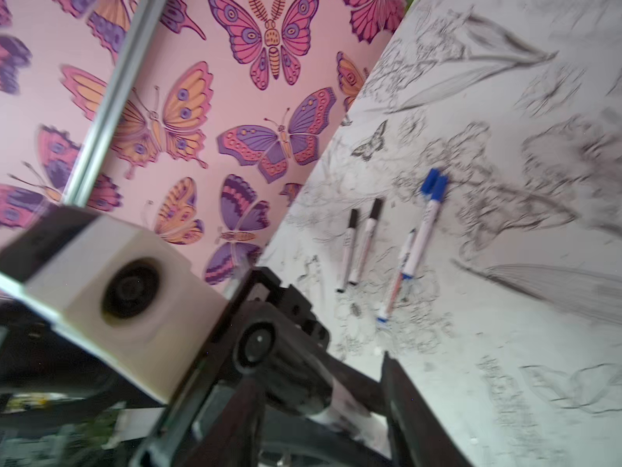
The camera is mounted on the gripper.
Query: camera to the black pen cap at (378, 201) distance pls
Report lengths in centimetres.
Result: 42.7 cm.
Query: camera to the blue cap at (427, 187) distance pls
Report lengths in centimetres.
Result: 36.3 cm.
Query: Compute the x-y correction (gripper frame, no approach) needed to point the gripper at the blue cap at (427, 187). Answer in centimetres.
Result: It's 14.8 cm right and 3.0 cm down.
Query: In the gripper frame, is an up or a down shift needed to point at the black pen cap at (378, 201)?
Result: You'd move down.
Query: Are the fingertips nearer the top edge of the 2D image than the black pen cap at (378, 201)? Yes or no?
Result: No.
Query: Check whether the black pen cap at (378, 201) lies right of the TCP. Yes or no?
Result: yes
